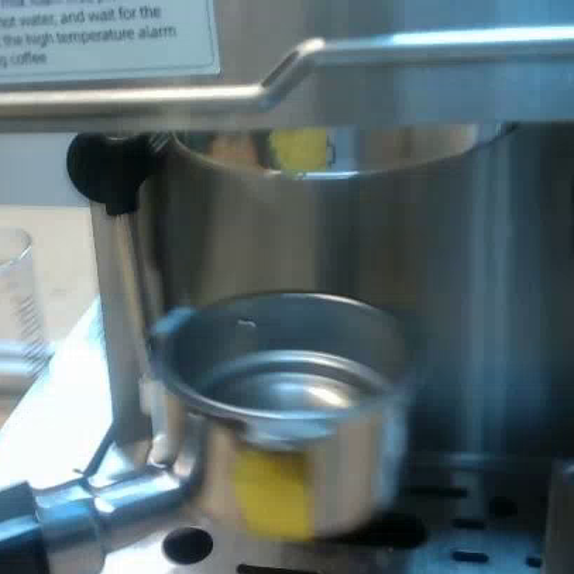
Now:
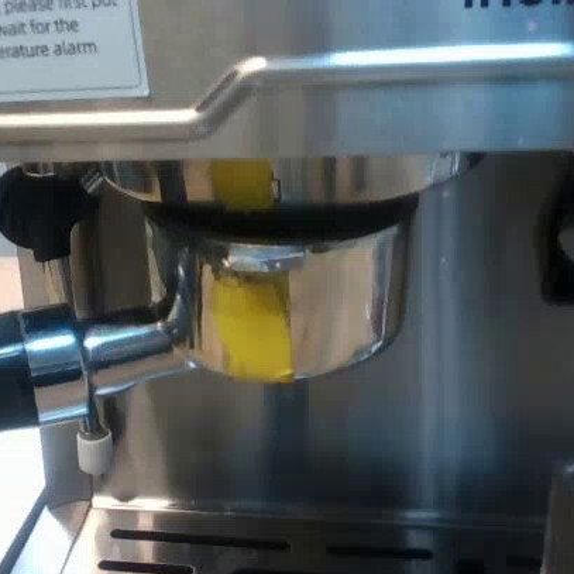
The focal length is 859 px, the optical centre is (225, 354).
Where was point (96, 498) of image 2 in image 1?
[155, 441]
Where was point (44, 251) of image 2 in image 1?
[114, 206]
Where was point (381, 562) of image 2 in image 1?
[422, 499]
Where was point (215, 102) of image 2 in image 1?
[277, 79]
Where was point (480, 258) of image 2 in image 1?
[524, 216]
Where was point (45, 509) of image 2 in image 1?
[111, 447]
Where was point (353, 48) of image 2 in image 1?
[401, 32]
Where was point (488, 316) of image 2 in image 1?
[531, 271]
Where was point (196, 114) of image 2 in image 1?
[261, 90]
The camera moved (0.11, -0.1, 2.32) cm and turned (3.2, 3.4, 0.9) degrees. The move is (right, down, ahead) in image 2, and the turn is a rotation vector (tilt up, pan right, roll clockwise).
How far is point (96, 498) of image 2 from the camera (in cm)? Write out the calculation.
Match in image 1: (155, 441)
Lens distortion: small
With the camera's turn undone = (155, 441) rotated by (-3.2, -3.4, -0.9) degrees = (104, 492)
Disparity in x = 104 − 96 = 8 px, too small to triangulate
Estimated depth ≈ 33.7 cm
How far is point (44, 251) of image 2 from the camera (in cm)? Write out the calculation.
Match in image 1: (114, 206)
Lens distortion: small
With the camera's turn undone = (114, 206) rotated by (-3.2, -3.4, -0.9) degrees = (61, 256)
Disparity in x = 61 − 44 = 17 px
Pixels from centre = 61 − 225 = -164 px
Depth = (focal length × move right − pixels from centre × move ahead) ÷ disparity = (859 × 0.11 − (-164) × 2.32) ÷ 17 = (94.49 − (-380.48)) ÷ 17 = 474.97 ÷ 17 = 27.9 cm
